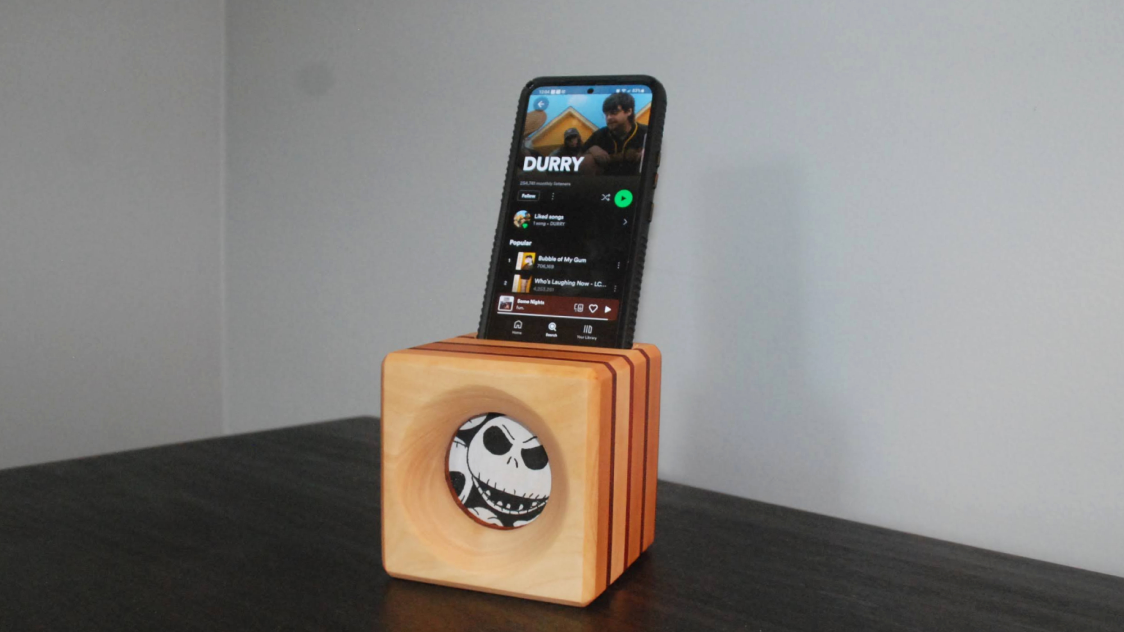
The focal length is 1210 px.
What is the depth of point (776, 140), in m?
0.856
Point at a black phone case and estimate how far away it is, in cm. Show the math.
Location: (645, 194)
Opposite edges: (548, 342), (611, 77)
Size in pixels = √((611 − 548)² + (342 − 77)²) = 272 px
True size ≈ 15.1 cm
Depth = focal length × true size ÷ size in pixels = 1210 × 15.1 ÷ 272 = 67.2 cm
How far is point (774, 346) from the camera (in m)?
0.865
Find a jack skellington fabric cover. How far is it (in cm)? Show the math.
Location: (499, 471)
Opposite edges: (471, 418), (526, 523)
Size in pixels = √((526 − 471)² + (523 − 418)²) = 119 px
True size ≈ 6.1 cm
Depth = focal length × true size ÷ size in pixels = 1210 × 6.1 ÷ 119 = 62.0 cm
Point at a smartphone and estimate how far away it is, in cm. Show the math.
Location: (574, 213)
Opposite edges: (547, 341), (603, 78)
Size in pixels = √((603 − 547)² + (341 − 78)²) = 269 px
True size ≈ 15.2 cm
Depth = focal length × true size ÷ size in pixels = 1210 × 15.2 ÷ 269 = 68.4 cm
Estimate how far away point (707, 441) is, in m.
0.911
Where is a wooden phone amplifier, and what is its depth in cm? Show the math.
Location: (573, 439)
Opposite edges: (382, 474), (656, 454)
Size in pixels = √((656 − 382)² + (474 − 454)²) = 275 px
True size ≈ 13.8 cm
Depth = focal length × true size ÷ size in pixels = 1210 × 13.8 ÷ 275 = 60.7 cm
